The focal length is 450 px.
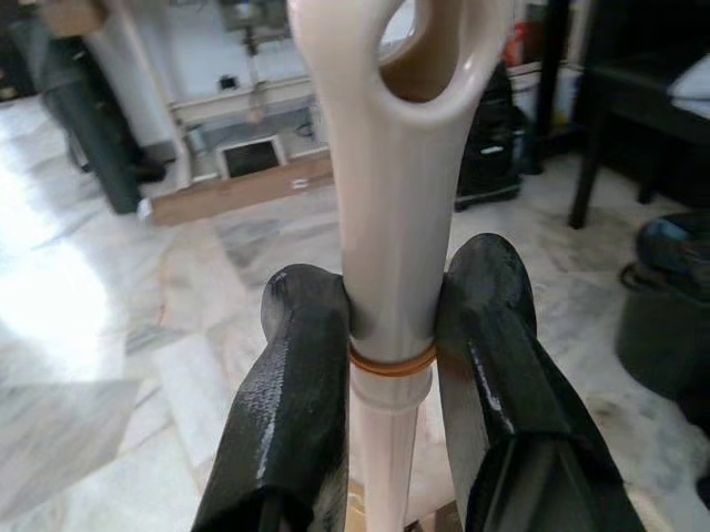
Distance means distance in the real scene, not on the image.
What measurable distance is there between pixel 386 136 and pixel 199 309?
1235mm

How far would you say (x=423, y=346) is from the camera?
4.00 inches

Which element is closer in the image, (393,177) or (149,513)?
(393,177)

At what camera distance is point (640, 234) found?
867 millimetres

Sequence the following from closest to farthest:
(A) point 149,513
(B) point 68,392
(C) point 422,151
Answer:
(C) point 422,151
(A) point 149,513
(B) point 68,392

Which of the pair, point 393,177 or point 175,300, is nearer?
point 393,177

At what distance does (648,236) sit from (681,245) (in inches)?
2.16

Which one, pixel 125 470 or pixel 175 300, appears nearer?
pixel 125 470

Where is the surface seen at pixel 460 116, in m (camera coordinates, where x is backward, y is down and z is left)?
(-0.071, -0.023, -0.016)

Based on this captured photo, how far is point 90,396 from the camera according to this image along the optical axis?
40.46 inches

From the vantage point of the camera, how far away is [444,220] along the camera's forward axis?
0.301 ft

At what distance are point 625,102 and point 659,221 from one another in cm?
30.3

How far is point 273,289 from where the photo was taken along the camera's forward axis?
108 millimetres

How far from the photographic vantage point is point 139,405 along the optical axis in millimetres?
995

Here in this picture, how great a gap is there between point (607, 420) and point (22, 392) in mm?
1281

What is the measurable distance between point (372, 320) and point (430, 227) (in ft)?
0.076

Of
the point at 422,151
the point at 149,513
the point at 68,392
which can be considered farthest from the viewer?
the point at 68,392

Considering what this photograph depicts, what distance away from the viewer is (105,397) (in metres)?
1.020

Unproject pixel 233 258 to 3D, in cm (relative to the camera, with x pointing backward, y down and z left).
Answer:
(-136.9, -2.0, 38.2)

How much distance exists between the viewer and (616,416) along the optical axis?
868 mm

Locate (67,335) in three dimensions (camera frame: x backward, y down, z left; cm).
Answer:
(-119.3, 18.5, 77.6)

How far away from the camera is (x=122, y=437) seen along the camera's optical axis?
0.938 metres

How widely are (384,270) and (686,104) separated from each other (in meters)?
1.026
